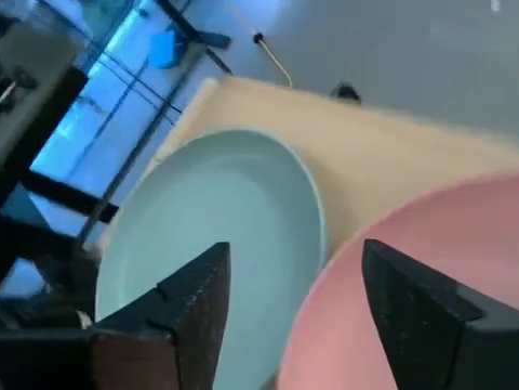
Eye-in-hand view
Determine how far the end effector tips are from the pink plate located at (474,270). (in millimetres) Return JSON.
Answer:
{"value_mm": 85}
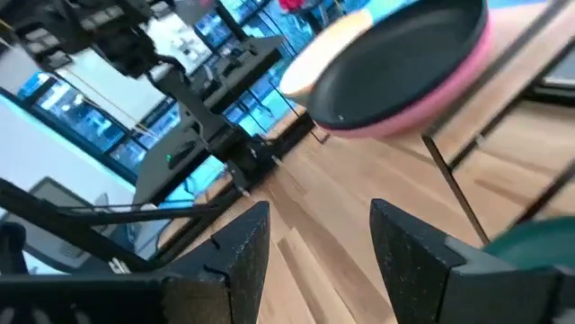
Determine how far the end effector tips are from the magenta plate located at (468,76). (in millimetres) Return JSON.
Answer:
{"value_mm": 191}
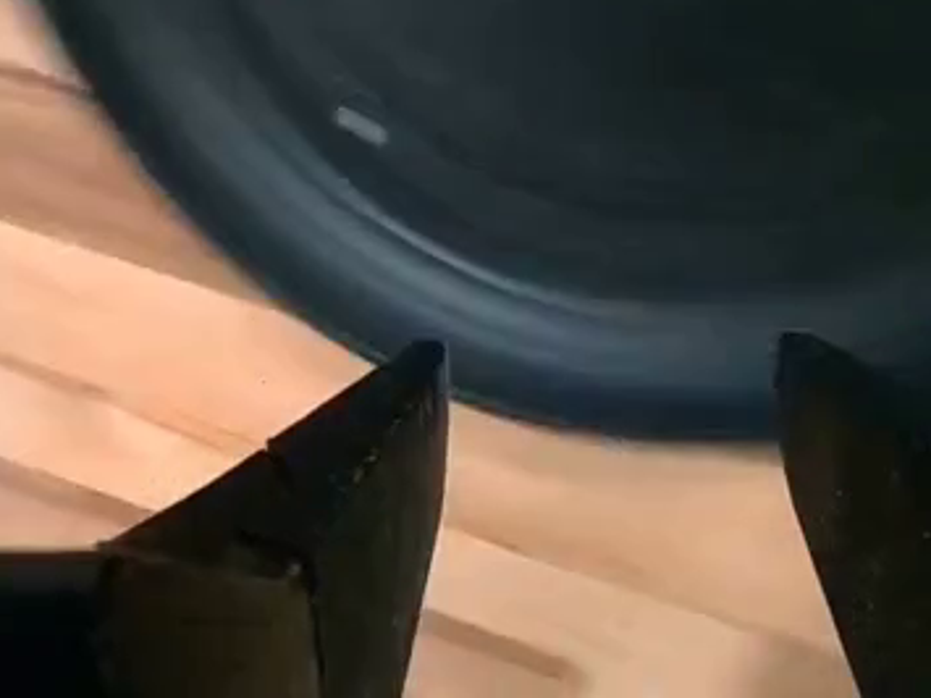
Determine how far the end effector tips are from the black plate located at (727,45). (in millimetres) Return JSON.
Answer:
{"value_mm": 56}
